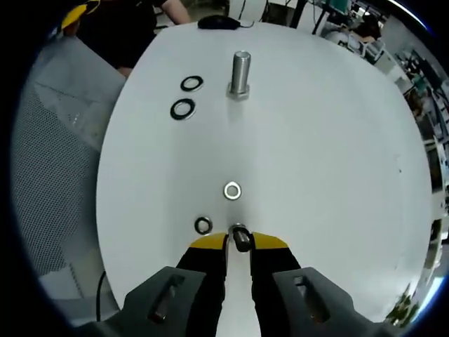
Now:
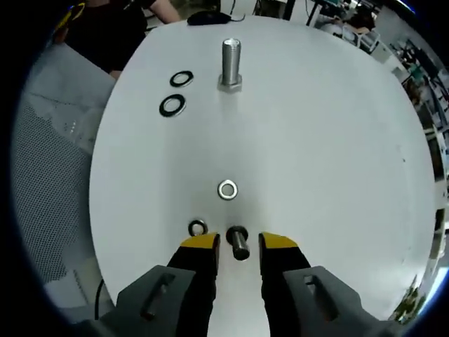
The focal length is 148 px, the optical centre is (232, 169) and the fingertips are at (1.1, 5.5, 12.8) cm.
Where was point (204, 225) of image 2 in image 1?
[210, 222]
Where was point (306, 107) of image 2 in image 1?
[307, 117]
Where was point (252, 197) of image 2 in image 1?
[254, 198]
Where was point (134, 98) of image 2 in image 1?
[144, 99]
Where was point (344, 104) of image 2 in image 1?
[345, 115]
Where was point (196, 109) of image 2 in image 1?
[205, 114]
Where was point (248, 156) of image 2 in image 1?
[252, 161]
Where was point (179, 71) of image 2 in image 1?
[190, 75]
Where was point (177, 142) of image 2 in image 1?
[186, 144]
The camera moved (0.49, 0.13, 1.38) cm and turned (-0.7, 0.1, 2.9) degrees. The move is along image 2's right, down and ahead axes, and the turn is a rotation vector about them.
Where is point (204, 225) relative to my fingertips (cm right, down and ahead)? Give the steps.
Same point in image 1: (210, 222)
Lens distortion: small
Corrected for the turn = (210, 222) rotated by (0.7, -0.1, -2.9) degrees = (212, 221)
Disparity in x = 212 - 204 = 8 px, too small to triangulate
Estimated depth ≈ 13.2 cm
Right of the camera ≈ -2.6 cm
Down from the camera ≈ 5.3 cm
From the fingertips = (right, down, depth) - fingertips = (-2.6, 5.3, 13.2) - (1.1, 5.5, 12.8) = (-3.7, -0.2, 0.4) cm
Between the fingers? maybe
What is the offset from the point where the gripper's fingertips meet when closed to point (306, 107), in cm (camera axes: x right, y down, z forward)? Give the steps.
Same point in image 1: (307, 117)
Lens distortion: too large to triangulate
Estimated depth ≈ 16.8 cm
Right of the camera ≈ 9.9 cm
Down from the camera ≈ -8.2 cm
From the fingertips = (right, down, depth) - fingertips = (9.9, -8.2, 16.8) - (1.1, 5.5, 12.8) = (8.8, -13.7, 4.0) cm
Between the fingers? no
